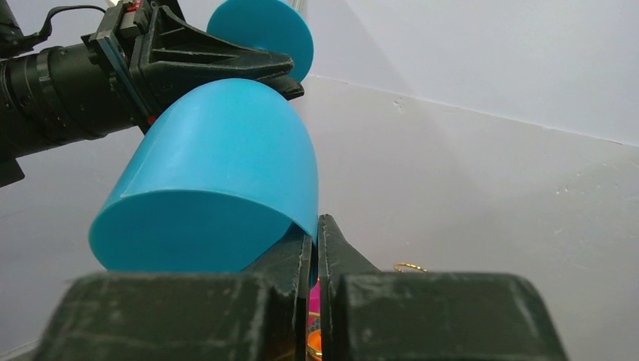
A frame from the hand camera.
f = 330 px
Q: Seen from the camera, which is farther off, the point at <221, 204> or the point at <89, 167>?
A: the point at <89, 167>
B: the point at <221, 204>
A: A
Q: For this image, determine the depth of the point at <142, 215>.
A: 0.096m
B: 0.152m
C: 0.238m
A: A
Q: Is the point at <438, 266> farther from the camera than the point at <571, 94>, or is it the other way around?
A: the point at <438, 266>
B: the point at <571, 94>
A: A
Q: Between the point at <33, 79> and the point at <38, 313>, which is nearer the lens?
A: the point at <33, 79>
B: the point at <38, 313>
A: A
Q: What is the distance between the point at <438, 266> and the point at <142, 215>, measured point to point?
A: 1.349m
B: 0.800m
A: B
